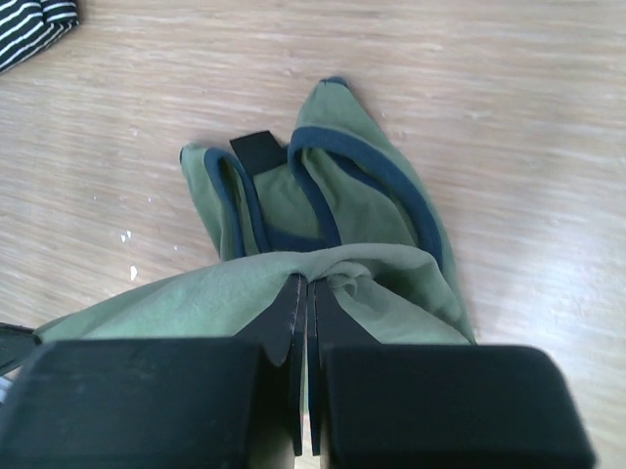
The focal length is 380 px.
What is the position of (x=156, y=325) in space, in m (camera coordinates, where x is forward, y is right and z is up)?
(0.196, -0.081, -0.047)

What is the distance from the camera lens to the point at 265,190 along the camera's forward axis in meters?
0.358

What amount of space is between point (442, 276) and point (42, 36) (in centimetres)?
46.1

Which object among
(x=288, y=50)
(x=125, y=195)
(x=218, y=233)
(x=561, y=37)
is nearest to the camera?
(x=561, y=37)

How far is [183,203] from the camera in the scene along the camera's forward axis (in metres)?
0.397

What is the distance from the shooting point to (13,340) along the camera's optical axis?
0.721ft

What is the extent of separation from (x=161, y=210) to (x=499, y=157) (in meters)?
0.328

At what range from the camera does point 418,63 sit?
0.980ft

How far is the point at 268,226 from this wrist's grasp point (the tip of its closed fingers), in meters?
0.218

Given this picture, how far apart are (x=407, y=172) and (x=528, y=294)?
13.4 cm

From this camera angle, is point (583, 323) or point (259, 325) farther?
point (583, 323)

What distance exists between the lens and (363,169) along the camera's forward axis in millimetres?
317

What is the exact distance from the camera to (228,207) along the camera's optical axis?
36.1 centimetres

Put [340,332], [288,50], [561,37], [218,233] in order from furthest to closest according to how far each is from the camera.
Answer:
[218,233] → [288,50] → [561,37] → [340,332]

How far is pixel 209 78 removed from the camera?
36.5 centimetres

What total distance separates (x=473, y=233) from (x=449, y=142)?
0.074 metres

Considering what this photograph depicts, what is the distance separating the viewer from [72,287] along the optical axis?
1.565 ft

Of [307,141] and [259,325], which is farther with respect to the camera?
[307,141]

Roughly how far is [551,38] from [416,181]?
13.4cm

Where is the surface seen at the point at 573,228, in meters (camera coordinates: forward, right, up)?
(0.279, 0.190, 0.004)

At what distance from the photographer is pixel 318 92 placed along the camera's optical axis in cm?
32.5

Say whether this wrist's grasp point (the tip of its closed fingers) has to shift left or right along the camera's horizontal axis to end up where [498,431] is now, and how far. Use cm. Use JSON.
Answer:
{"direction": "right", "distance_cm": 1.7}

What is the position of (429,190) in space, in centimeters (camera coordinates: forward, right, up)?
(31.0, 9.4, 3.6)

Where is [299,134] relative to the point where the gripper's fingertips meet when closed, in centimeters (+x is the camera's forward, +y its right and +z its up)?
(17.8, -1.0, 10.3)

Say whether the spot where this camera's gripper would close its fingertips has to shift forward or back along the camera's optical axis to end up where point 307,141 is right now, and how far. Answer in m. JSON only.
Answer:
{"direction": "forward", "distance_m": 0.176}

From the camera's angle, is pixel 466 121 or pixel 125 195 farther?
pixel 125 195

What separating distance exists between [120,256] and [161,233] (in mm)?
70
